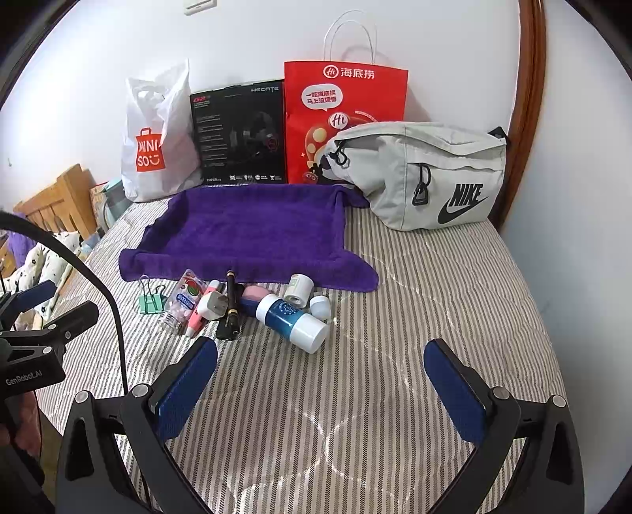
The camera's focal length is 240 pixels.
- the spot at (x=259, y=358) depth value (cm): 24.3
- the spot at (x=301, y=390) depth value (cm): 21.9
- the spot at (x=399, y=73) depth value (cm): 32.2
